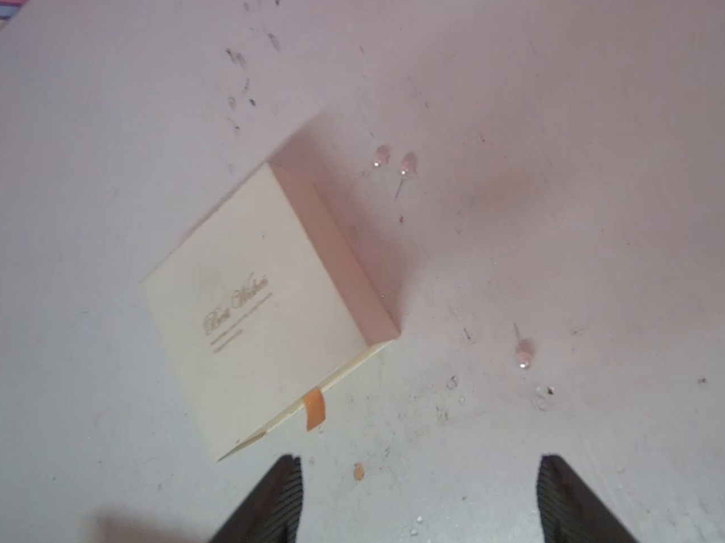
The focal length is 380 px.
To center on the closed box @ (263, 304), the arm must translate left.
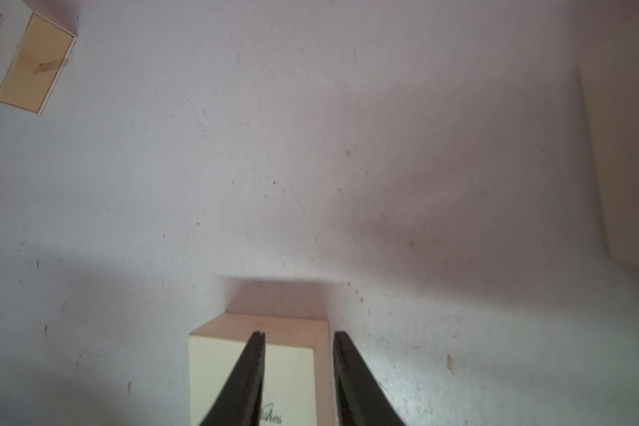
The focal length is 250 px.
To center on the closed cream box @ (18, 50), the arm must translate left.
